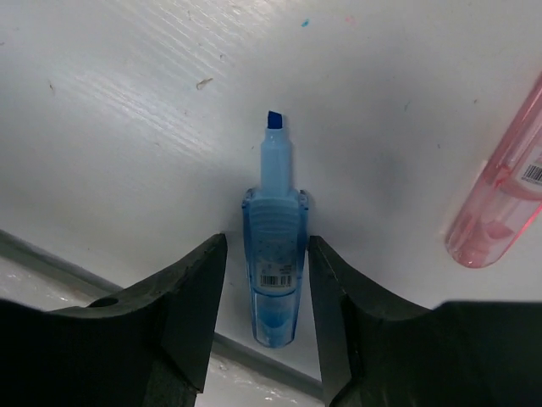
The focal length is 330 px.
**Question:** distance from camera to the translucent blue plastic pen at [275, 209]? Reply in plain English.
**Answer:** The image puts the translucent blue plastic pen at [275, 209] at a depth of 5.1 in.

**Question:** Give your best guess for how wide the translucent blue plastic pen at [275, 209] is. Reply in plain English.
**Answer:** The real-world width of the translucent blue plastic pen at [275, 209] is close to 1.0 in.

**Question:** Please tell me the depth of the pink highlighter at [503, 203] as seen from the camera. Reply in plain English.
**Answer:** In camera coordinates, the pink highlighter at [503, 203] has a depth of 4.9 in.

